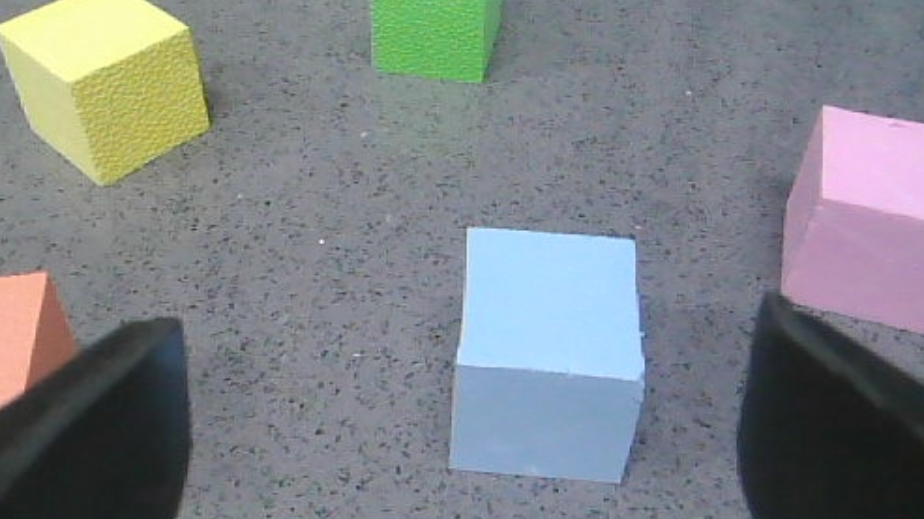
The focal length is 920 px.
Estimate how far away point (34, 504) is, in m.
0.073
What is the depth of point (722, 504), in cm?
31.5
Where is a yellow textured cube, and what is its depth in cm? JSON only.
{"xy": [102, 66], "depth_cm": 39.4}
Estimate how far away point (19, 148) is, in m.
0.443
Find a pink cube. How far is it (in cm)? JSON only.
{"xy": [889, 222], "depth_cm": 34.2}
